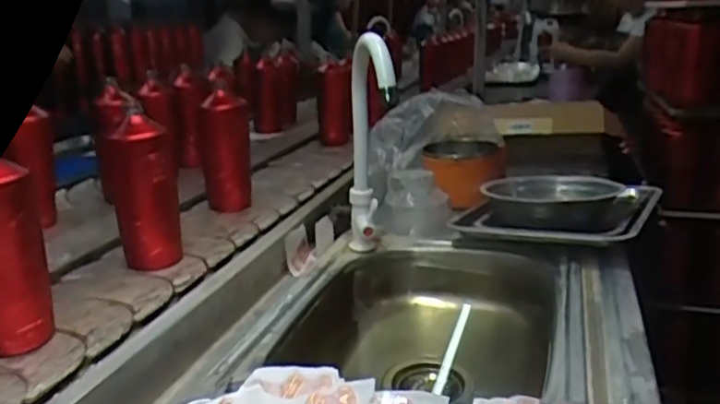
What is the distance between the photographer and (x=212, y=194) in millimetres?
1096

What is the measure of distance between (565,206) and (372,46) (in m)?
0.349

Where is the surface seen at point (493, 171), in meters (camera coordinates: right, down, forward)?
(0.230, -0.053, 1.108)

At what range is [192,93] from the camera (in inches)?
50.87

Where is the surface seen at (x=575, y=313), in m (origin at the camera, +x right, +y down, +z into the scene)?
(0.237, 0.122, 0.707)

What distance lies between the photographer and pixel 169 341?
65.6 cm

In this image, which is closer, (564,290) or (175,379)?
(175,379)

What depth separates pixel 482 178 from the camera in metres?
1.086

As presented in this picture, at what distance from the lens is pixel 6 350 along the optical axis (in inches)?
25.41

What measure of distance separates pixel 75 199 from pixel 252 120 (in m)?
0.665

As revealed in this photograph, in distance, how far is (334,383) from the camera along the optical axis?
558mm

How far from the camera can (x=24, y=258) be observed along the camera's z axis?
641mm

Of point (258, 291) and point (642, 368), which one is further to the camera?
point (258, 291)

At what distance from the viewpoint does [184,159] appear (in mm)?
1326

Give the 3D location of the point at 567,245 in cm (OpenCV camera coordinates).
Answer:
(27.6, 5.8, 85.7)

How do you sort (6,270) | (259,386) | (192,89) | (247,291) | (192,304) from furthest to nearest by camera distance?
(192,89) > (247,291) > (192,304) > (6,270) > (259,386)

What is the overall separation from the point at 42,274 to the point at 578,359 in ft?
1.783

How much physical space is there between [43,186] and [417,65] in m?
1.571

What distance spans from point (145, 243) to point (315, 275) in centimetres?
22.5

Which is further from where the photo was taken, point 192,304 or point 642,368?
point 192,304

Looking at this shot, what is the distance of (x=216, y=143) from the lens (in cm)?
105.6

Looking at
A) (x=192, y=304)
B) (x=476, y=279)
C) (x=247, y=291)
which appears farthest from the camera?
(x=476, y=279)

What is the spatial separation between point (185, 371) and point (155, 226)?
0.742ft
